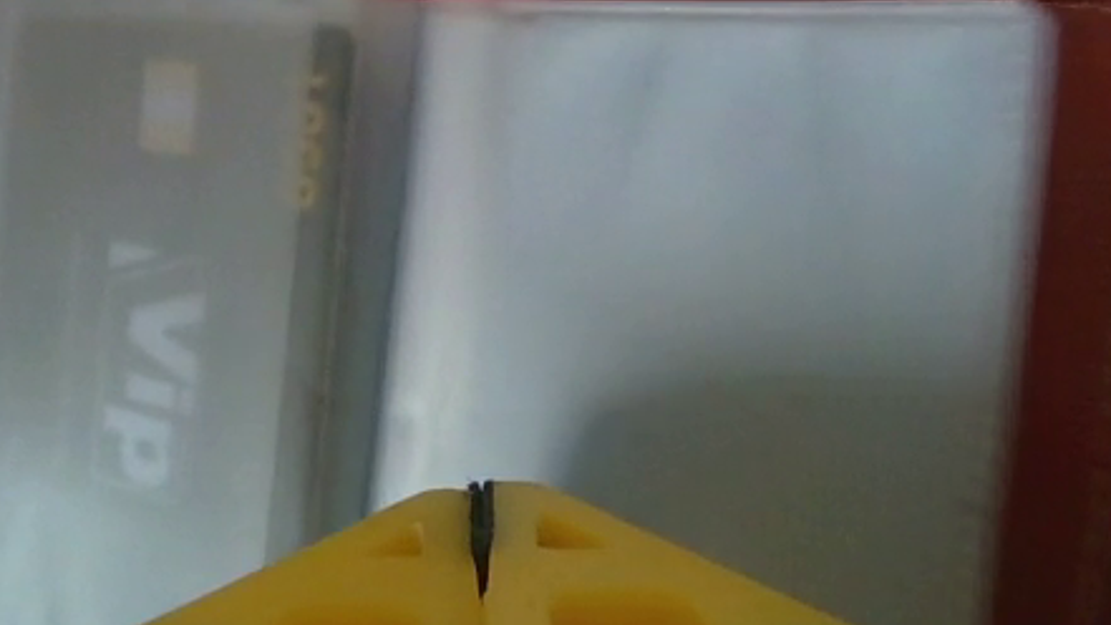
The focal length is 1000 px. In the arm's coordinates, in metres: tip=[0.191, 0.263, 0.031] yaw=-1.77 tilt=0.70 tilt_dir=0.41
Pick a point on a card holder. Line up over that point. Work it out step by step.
Card holder: pixel (716, 220)
Going straight down, the gripper lands at: (557, 504)
Error right in the picture ~ 0.021 m
Error up in the picture ~ 0.031 m
Picture right, in the arm's axes = (cos(yaw), sin(yaw)) = (cos(-1.77), sin(-1.77)) = (-0.198, -0.980)
Picture up, in the arm's axes = (-sin(yaw), cos(yaw)) = (0.980, -0.198)
Move = error right * picture right + error up * picture up = 0.021 * (-0.198, -0.980) + 0.031 * (0.980, -0.198) = (0.026, -0.027) m
New position = tip + move = (0.191, 0.263) + (0.026, -0.027) = (0.217, 0.236) m
Length of the move = sqrt(0.026**2 + (-0.027)**2) = 0.037 m
Lined up to begin with (within 0.02 m)? 0.037 >= 0.02, so no
